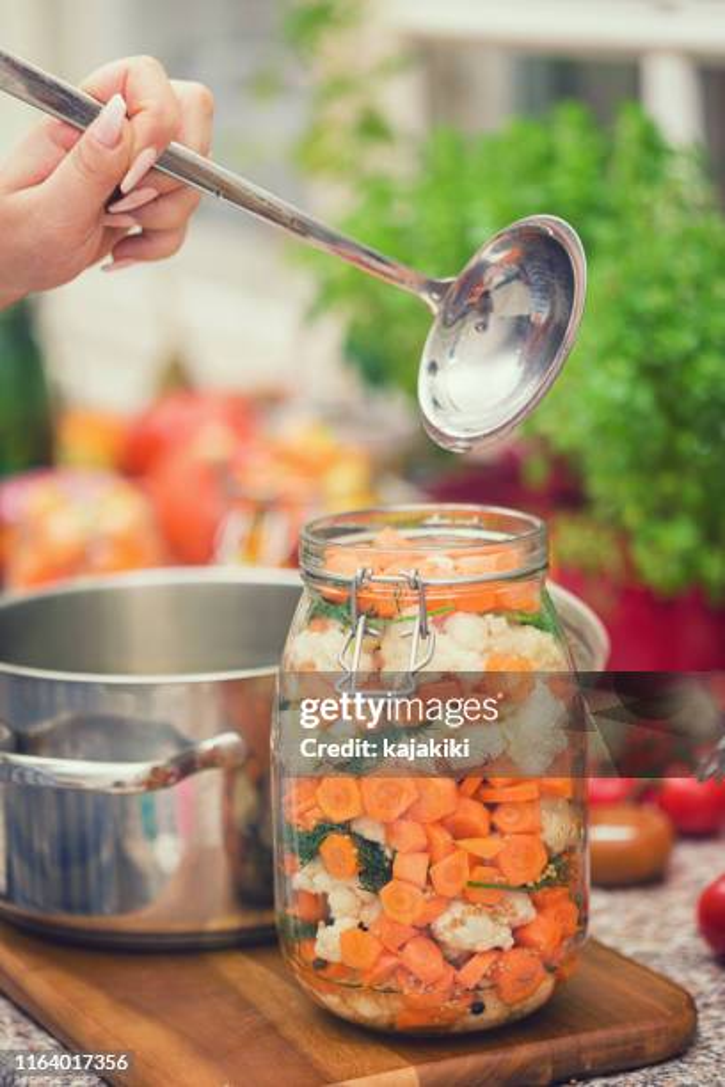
- Guess how far the surface at x=493, y=322 is from the lens.
(A) 77 cm
(B) 117 cm
- B
- Range to the metal wire clasp at x=365, y=629?
(A) 52 cm
(B) 108 cm
- B
- How far away does the glass jar at x=429, y=773 sit from the point where this was shot?
(A) 107 cm
(B) 369 cm
(C) 198 cm
- A
- Give the depth of the surface at x=22, y=706 relative to the camera.
(A) 513 cm
(B) 250 cm
(C) 121 cm
(D) 1055 cm
- C
